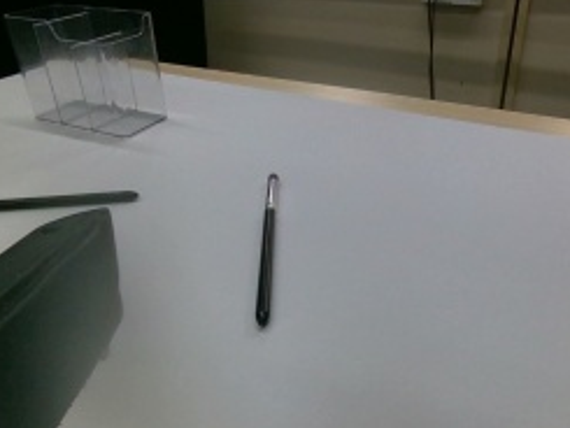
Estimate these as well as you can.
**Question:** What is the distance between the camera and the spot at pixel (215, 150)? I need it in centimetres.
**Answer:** Approximately 43.3 cm.

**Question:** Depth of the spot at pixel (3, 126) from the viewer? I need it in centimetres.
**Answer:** Around 50.7 cm.

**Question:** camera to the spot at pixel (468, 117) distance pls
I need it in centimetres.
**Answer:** Estimated at 52.1 cm.

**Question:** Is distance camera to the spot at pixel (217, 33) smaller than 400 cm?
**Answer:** Yes

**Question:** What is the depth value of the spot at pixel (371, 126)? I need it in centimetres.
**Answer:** That's 45.9 cm.

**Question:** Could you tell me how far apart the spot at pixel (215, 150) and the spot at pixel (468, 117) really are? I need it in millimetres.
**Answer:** Approximately 273 mm.

